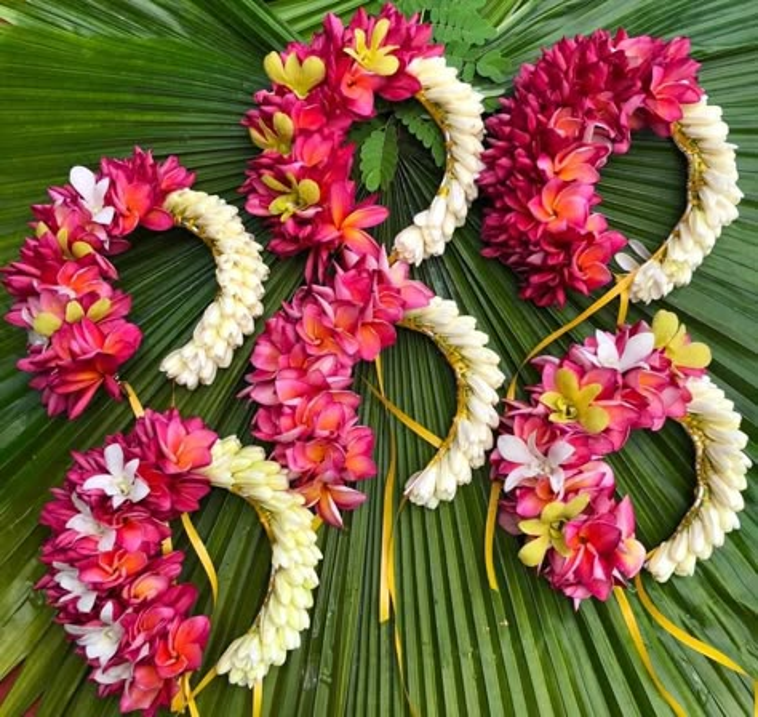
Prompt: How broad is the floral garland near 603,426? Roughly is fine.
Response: Approx. 20 cm.

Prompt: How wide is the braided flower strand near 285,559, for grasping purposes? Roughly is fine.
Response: Approx. 4 cm.

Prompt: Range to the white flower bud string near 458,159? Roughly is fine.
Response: Approx. 95 cm.

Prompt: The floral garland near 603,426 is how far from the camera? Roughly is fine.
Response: Approx. 88 cm.

